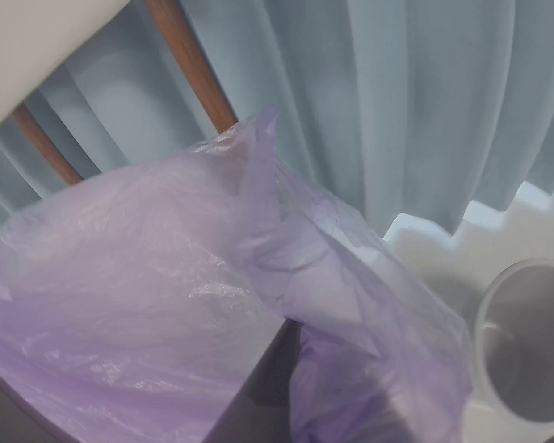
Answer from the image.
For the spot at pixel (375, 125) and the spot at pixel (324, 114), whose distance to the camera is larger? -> The spot at pixel (324, 114).
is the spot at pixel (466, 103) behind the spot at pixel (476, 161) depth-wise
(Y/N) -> N.
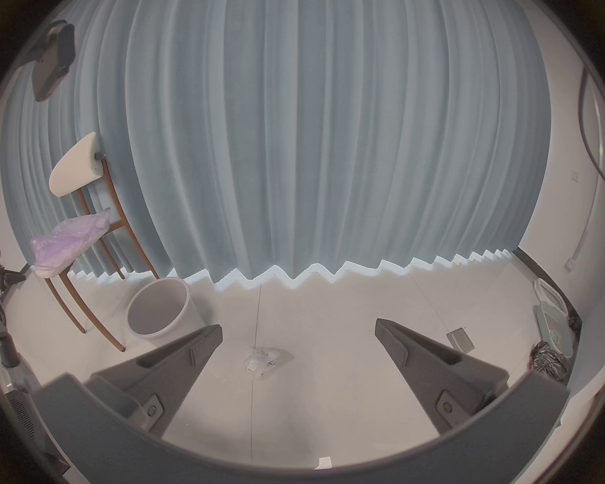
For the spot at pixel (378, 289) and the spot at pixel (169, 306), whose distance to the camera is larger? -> The spot at pixel (378, 289).
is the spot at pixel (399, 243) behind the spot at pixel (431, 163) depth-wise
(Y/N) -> Y.
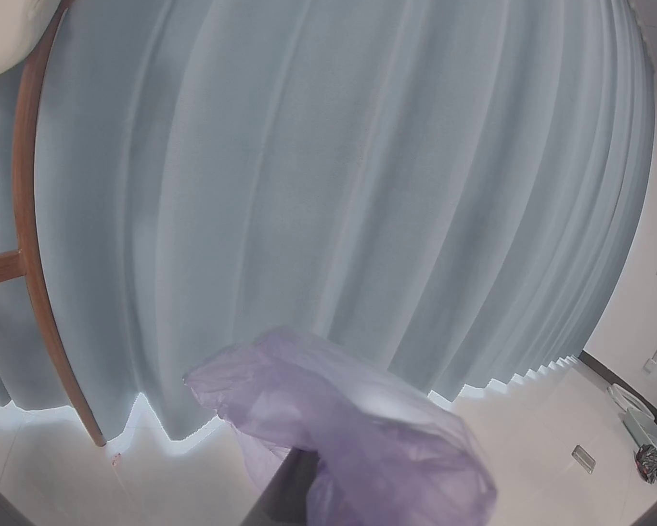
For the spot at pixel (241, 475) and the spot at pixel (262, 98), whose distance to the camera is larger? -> The spot at pixel (241, 475).
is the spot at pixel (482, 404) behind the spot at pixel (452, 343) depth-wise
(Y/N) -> Y.
